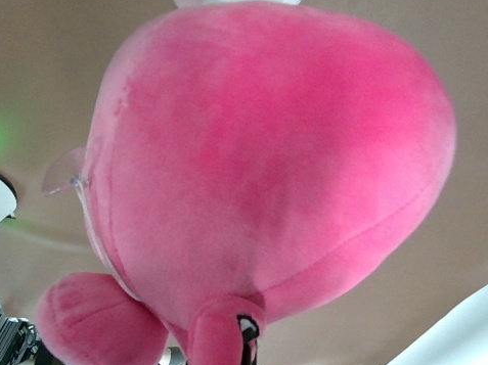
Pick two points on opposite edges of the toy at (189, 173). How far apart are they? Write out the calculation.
Actual span ≈ 12.8 cm
Edges: (96, 101), (343, 293)
Span in the image = √((343 − 96)² + (293 − 101)²) = 313 px
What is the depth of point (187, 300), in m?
0.144
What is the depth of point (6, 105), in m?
0.599
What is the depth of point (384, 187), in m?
0.151
